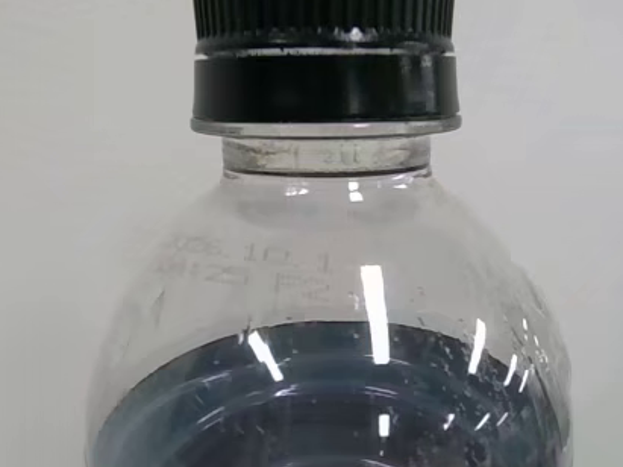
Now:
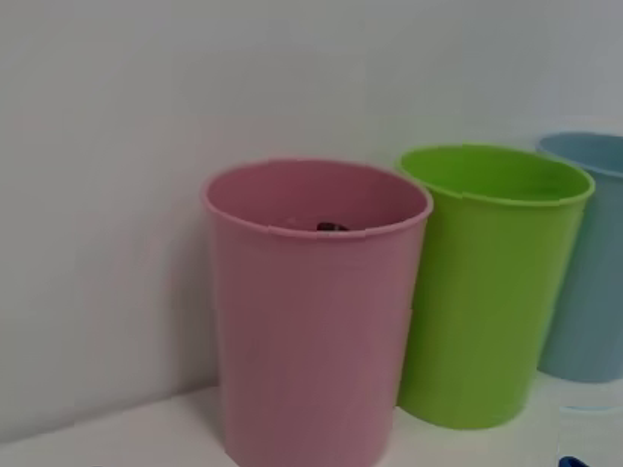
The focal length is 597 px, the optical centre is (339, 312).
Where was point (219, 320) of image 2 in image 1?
out of view
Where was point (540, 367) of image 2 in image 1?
out of view
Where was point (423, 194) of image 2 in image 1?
out of view
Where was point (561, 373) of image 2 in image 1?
out of view
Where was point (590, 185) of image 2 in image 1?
out of view
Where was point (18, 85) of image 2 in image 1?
out of view
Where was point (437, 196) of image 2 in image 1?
out of view
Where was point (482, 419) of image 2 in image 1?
out of view
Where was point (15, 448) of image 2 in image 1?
out of view
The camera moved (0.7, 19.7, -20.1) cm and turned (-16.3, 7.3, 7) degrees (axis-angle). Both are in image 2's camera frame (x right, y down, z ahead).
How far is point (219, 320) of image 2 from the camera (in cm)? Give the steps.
Same point in image 1: out of view, so can't triangulate
Depth by eye ≈ 44.3 cm
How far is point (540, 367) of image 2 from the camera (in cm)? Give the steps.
Same point in image 1: out of view, so can't triangulate
Depth by eye ≈ 63.8 cm
